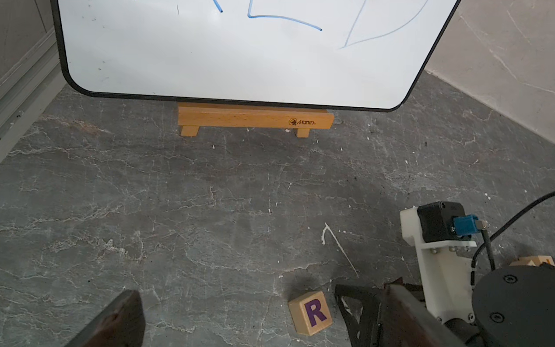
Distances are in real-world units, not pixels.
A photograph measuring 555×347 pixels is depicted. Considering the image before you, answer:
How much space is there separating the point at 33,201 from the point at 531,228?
716 millimetres

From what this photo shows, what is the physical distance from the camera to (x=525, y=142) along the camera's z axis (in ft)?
2.066

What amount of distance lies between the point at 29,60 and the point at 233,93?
0.280 meters

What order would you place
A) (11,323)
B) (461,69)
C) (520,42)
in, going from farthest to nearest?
(461,69), (520,42), (11,323)

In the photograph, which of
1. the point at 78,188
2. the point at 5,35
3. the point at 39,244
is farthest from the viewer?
the point at 5,35

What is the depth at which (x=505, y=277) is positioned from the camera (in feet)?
0.634

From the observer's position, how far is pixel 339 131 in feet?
1.465

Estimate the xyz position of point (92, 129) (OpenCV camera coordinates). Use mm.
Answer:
(-205, -46, 310)

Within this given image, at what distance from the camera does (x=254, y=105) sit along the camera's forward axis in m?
0.342

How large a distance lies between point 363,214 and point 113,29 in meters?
0.352

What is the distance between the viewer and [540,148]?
64.2 cm

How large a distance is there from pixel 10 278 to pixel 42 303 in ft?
0.111

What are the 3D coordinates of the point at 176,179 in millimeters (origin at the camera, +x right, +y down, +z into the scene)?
(-115, 6, 329)

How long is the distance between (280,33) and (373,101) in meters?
0.172

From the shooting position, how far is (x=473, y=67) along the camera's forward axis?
0.587m

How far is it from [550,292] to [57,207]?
1.233 ft

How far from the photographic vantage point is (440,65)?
59.3 centimetres

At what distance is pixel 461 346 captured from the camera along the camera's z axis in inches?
2.90

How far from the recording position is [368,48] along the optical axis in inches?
13.46

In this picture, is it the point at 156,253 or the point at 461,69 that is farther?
the point at 461,69

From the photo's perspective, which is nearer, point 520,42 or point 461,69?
point 520,42

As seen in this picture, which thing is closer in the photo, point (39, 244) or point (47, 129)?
point (39, 244)

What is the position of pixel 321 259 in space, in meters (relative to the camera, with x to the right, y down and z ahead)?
(0.052, 0.094, 0.366)
